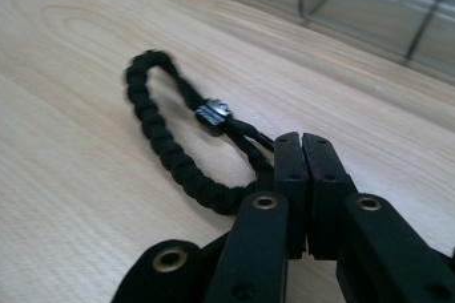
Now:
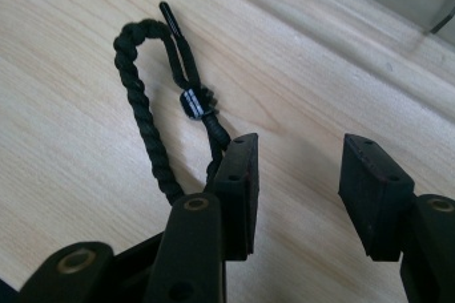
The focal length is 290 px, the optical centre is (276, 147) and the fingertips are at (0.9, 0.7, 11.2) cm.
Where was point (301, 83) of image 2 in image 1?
[302, 98]
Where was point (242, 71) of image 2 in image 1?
[246, 90]
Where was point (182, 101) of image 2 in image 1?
[197, 116]
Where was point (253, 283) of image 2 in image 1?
out of view
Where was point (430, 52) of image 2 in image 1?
[412, 77]
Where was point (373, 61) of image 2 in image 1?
[364, 83]
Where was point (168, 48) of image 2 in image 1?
[173, 75]
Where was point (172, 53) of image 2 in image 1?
[177, 78]
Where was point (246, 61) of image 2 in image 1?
[250, 83]
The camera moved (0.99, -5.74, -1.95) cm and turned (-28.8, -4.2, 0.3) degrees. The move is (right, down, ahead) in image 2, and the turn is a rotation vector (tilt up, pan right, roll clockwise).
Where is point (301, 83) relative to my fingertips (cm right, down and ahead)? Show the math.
Match in image 1: (302, 98)
Lens distortion: small
With the camera's turn undone = (302, 98) rotated by (28.8, 4.2, -0.3) degrees = (333, -85)
Parallax in y = -85 - 83 = -168 px
Pixels from centre = -85 - 147 = -232 px
Depth = (focal length * move down - pixels from centre * move ahead) / parallax = (290 * (-5.74) - (-232) * (-1.95)) / (-168) = (-1664.6 - 452.4) / (-168) = -2117 / (-168) = 12.6 cm
Right of the camera = (x - centre x) * depth / focal length = (301 - 276) * 12.6 / 290 = 1.1 cm
Down from the camera = (y - centre y) * depth / focal length = (83 - 147) * 12.6 / 290 = -2.8 cm
Offset = (right, down, depth) - fingertips = (1.1, -2.8, 12.6) - (0.9, 0.7, 11.2) = (0.2, -3.5, 1.4) cm
Would the fingertips close on that exact spot? no
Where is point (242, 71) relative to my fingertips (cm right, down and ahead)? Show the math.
Match in image 1: (246, 90)
Lens distortion: small
With the camera's turn undone = (246, 90) rotated by (28.8, 4.2, -0.3) degrees = (262, -95)
Parallax in y = -95 - 71 = -166 px
Pixels from centre = -95 - 147 = -242 px
Depth = (focal length * move down - pixels from centre * move ahead) / parallax = (290 * (-5.74) - (-242) * (-1.95)) / (-166) = (-1664.6 - 471.9) / (-166) = -2136.5 / (-166) = 12.9 cm
Right of the camera = (x - centre x) * depth / focal length = (242 - 276) * 12.9 / 290 = -1.5 cm
Down from the camera = (y - centre y) * depth / focal length = (71 - 147) * 12.9 / 290 = -3.4 cm
Offset = (right, down, depth) - fingertips = (-1.5, -3.4, 12.9) - (0.9, 0.7, 11.2) = (-2.4, -4.1, 1.7) cm
Would the fingertips close on that exact spot? no
